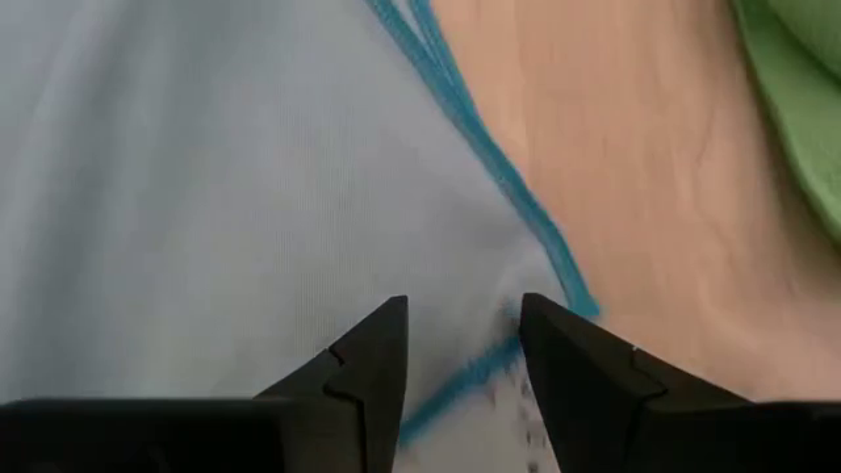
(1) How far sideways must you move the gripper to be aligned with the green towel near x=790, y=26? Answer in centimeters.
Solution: 10.9 cm right, roughly.
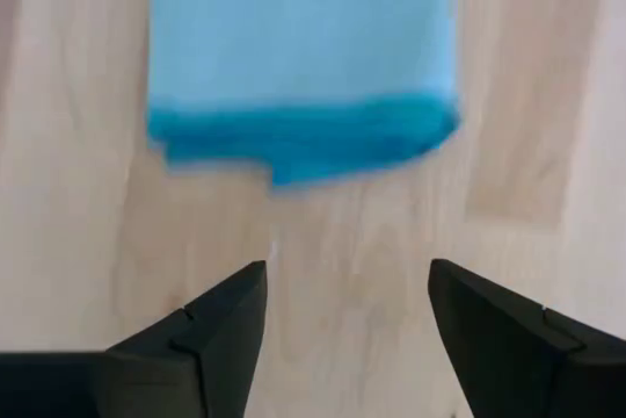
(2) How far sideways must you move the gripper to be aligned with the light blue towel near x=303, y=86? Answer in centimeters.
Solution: 1.4 cm left, roughly.
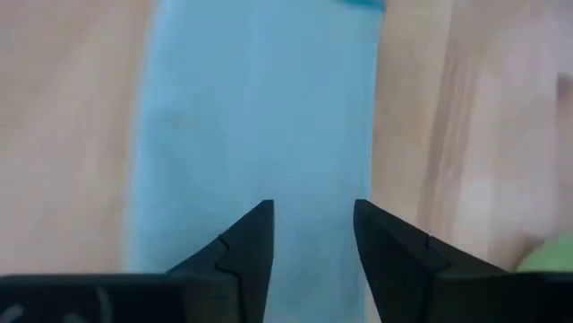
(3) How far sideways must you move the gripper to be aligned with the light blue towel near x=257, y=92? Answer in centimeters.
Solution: 2.7 cm left, roughly.
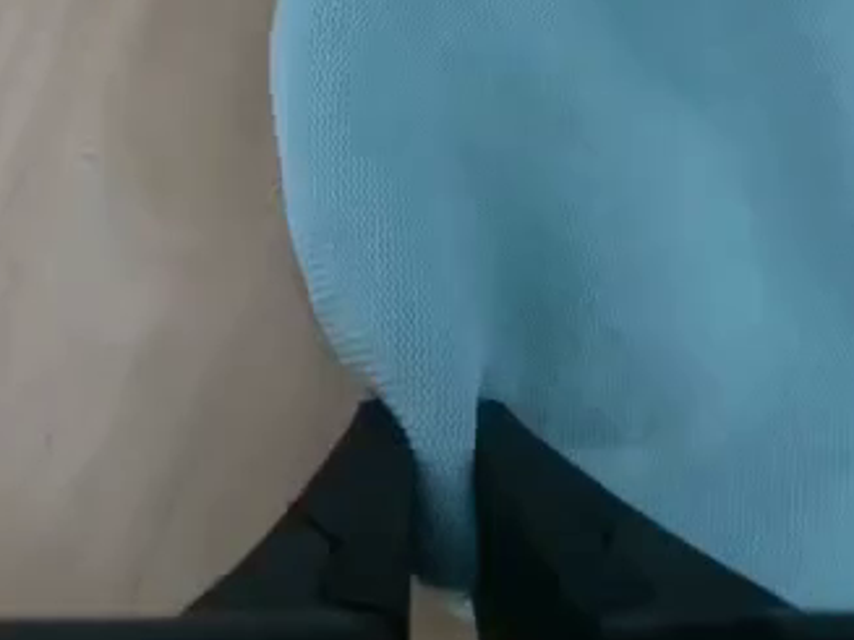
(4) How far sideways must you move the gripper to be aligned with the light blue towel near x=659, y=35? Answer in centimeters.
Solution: 2.8 cm right, roughly.
